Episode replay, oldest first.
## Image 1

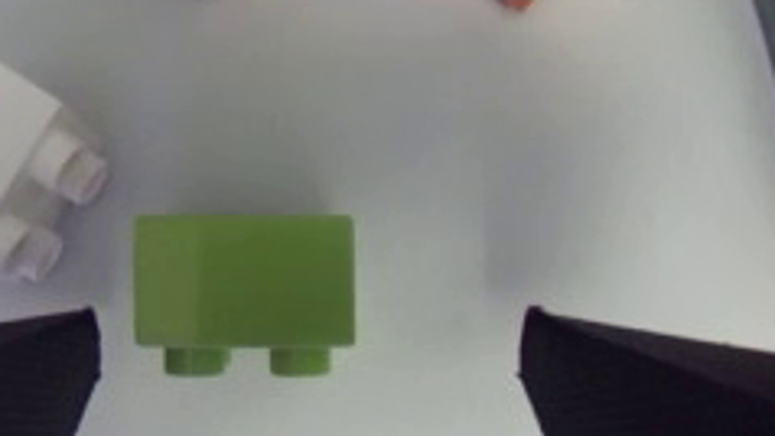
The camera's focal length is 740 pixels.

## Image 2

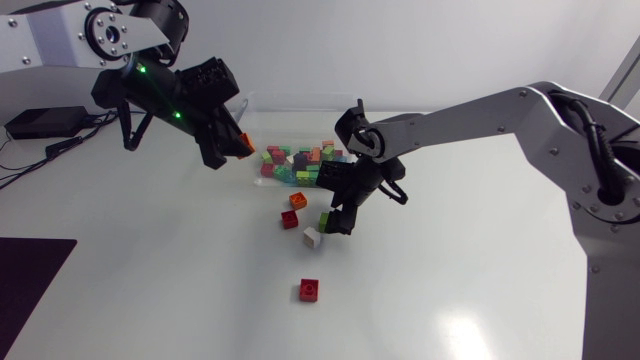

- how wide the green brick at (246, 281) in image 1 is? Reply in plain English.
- In reality, the green brick at (246, 281) in image 1 is 18 millimeters wide.
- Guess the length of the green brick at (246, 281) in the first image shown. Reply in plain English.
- The real-world length of the green brick at (246, 281) in the first image shown comes to approximately 32 millimeters.
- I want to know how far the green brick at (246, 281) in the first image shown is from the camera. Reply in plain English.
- Looking through the camera, the green brick at (246, 281) in the first image shown is about 102 millimeters away.
